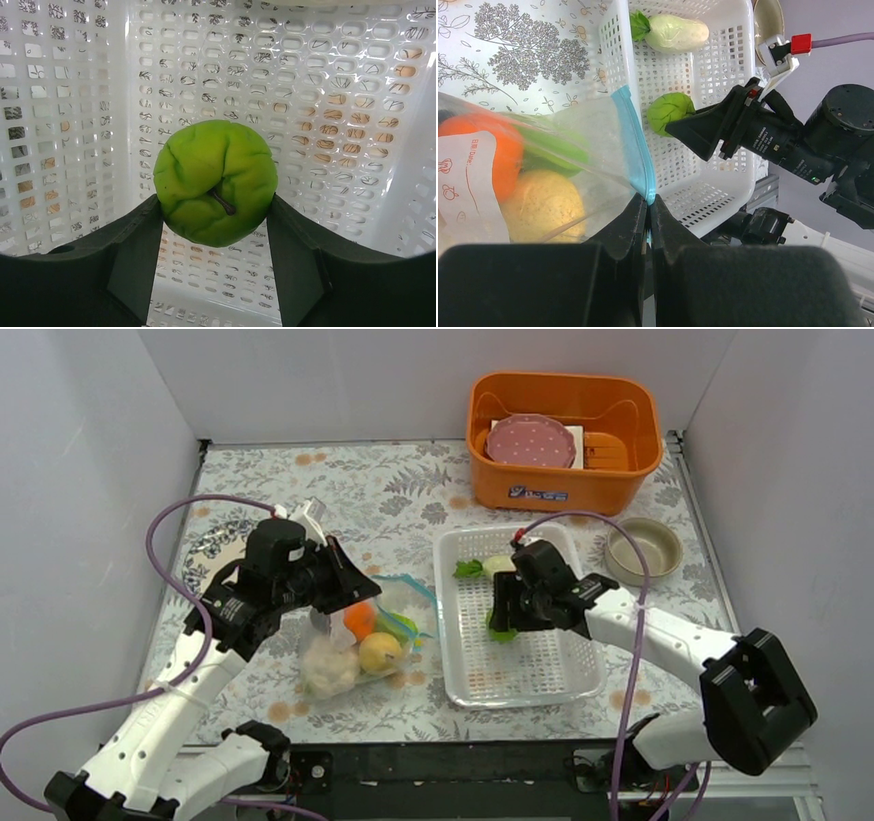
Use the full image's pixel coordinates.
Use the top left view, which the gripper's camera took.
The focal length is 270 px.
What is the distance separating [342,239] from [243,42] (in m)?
0.129

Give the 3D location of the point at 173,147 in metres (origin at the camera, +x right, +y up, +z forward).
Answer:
(-0.021, 0.009, 0.126)

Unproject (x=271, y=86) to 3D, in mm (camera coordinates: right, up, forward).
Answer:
(33, 50, 167)

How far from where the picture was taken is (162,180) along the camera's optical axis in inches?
4.93

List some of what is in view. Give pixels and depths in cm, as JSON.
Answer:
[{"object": "green pepper", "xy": [215, 181], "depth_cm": 12.0}, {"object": "white tray", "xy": [354, 82], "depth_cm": 15.5}]

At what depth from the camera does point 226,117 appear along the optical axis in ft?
0.592

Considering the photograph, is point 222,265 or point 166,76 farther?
point 222,265

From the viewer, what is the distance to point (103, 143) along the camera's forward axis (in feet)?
0.621

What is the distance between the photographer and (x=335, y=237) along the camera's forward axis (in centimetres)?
8.8

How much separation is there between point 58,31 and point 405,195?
0.223 metres

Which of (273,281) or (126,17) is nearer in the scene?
(273,281)

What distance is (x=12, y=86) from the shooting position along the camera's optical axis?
132 mm

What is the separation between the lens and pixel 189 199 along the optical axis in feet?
0.406

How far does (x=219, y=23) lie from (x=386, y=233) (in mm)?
174

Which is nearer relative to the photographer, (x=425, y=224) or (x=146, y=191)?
(x=425, y=224)

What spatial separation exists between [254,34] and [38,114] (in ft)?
0.433

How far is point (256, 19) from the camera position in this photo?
158mm

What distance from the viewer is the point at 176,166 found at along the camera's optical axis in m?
0.125
